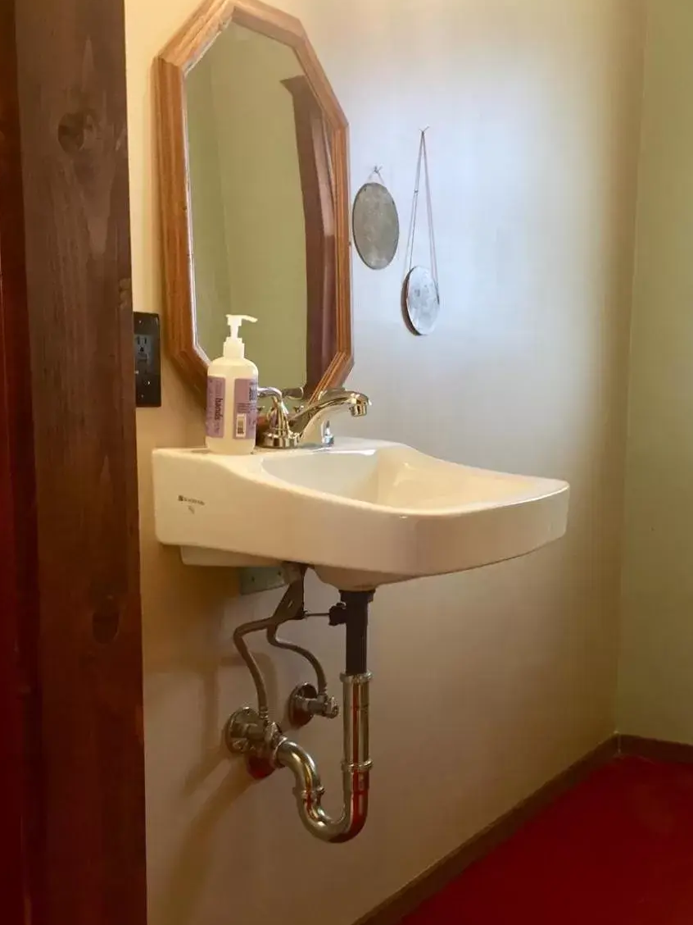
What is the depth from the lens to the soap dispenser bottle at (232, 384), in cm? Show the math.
Opposite edges: (235, 314), (230, 455)
True size parallel to the image plane ≈ 19.9 cm
Size in pixels = √((235 − 230)² + (455 − 314)²) = 141 px
Focal length ≈ 1050 px
Distance = focal length × true size / size in pixels = 1050 × 19.9 / 141 = 148.2 cm
